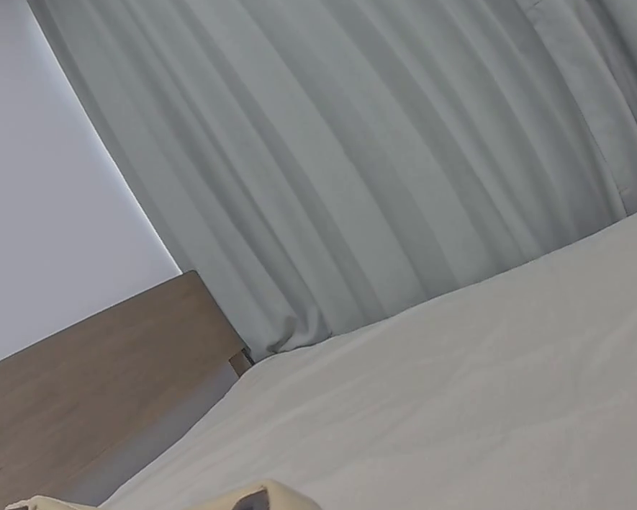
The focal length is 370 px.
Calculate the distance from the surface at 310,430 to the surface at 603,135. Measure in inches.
38.2 inches.
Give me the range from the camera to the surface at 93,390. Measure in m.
0.949 metres.
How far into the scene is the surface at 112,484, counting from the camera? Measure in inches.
34.0 inches.
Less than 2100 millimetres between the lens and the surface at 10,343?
Yes.
